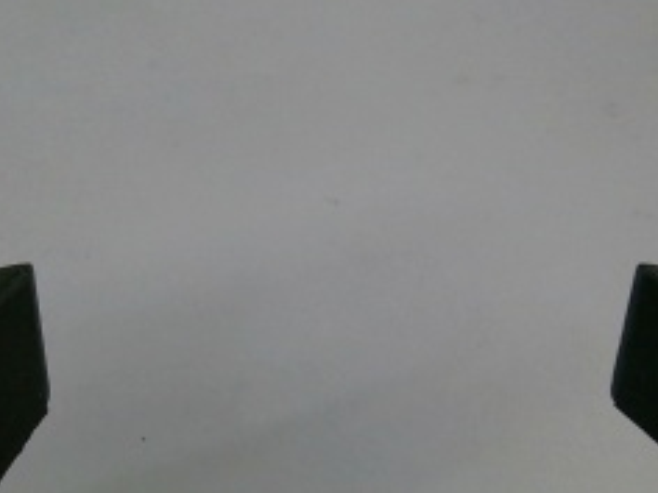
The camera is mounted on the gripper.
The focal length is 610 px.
Question: Give the depth of the surface at (344, 257) relative to the camera.
a. 11.4 centimetres
b. 94.7 centimetres
c. 46.7 centimetres
d. 23.0 centimetres
Answer: d.

Question: Along the viewing direction, how far away is the surface at (71, 268)?
a. 5.7 centimetres
b. 3.0 centimetres
c. 20.3 centimetres
d. 10.8 centimetres
Answer: c.

Question: Let me know the depth of the surface at (581, 480).
a. 20.3 centimetres
b. 41.5 centimetres
Answer: a.

